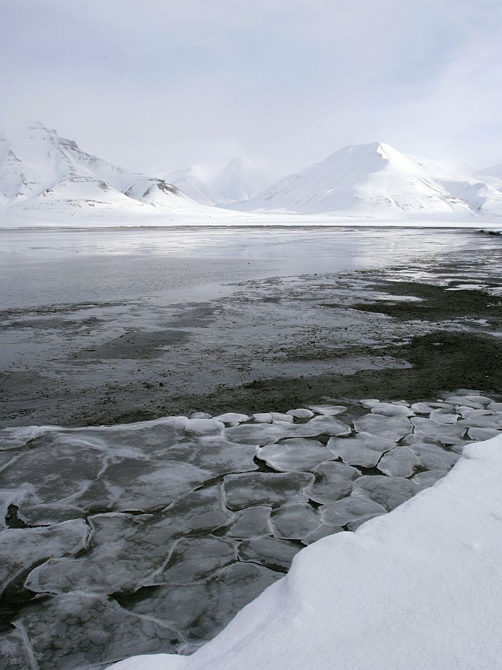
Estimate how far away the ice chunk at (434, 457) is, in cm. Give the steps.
Edges: (409, 446), (454, 464)
Physical size ≈ 36.4 cm
Apparent size = sqrt((454 - 409)^2 + (464 - 446)^2) = 48 px
Focal length ≈ 520 px
Distance = focal length * physical size / apparent size = 520 * 36.4 / 48 = 394.3 cm
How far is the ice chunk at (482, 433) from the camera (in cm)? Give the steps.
Edges: (467, 433), (501, 433)
Physical size ≈ 27.8 cm
Apparent size = 501 - 467 = 34 px
Distance = focal length * physical size / apparent size = 520 * 27.8 / 34 = 425.2 cm
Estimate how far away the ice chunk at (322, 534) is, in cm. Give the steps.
Edges: (301, 542), (341, 526)
Physical size ≈ 24.3 cm
Apparent size = sqrt((341 - 301)^2 + (542 - 526)^2) = 43 px
Distance = focal length * physical size / apparent size = 520 * 24.3 / 43 = 293.9 cm
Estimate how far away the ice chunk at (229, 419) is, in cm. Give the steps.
Edges: (213, 417), (249, 417)
Physical size ≈ 32.0 cm
Apparent size = 249 - 213 = 36 px
Distance = focal length * physical size / apparent size = 520 * 32.0 / 36 = 462.2 cm
